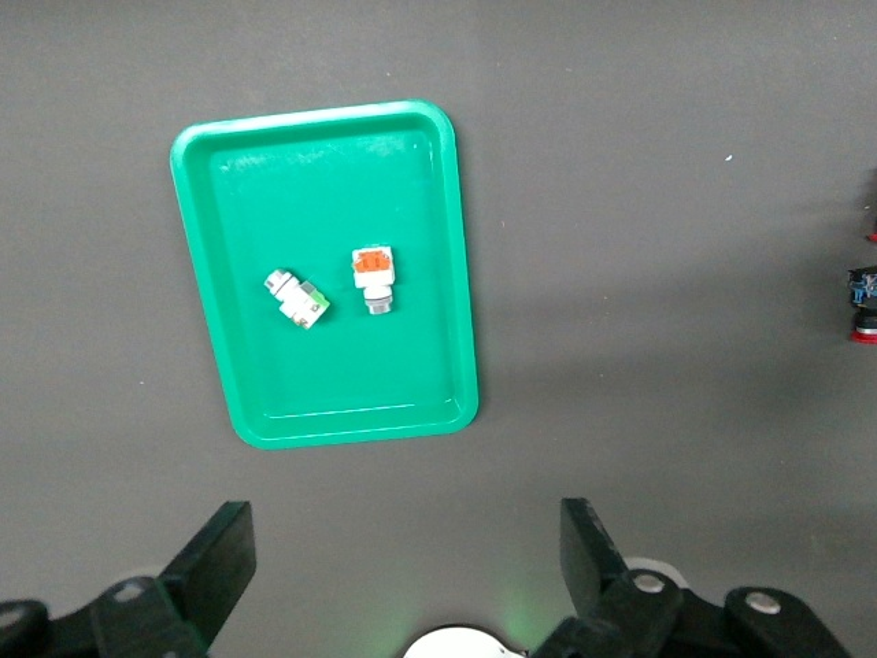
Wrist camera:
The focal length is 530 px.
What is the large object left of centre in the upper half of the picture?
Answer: It is a shallow green tray.
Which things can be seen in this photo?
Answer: A green tray, two small white parts, black gripper fingers, a white rounded object at the bottom edge, and some dark and red items at the right edge.
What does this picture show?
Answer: It shows a top-down view of a green tray holding two small white connector-like parts on a grey surface, with black gripper fingers at the bottom edge.
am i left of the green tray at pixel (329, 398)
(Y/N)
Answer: N
